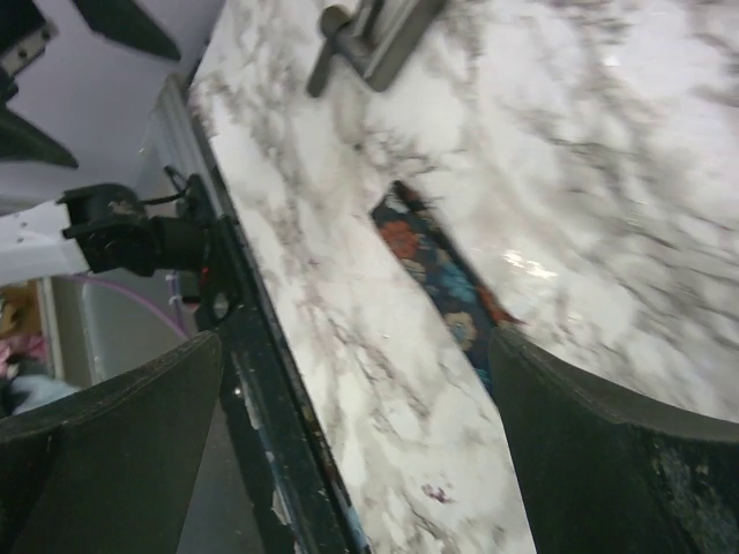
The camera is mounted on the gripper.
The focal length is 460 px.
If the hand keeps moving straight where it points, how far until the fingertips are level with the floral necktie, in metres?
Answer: 0.092 m.
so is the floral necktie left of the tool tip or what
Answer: no
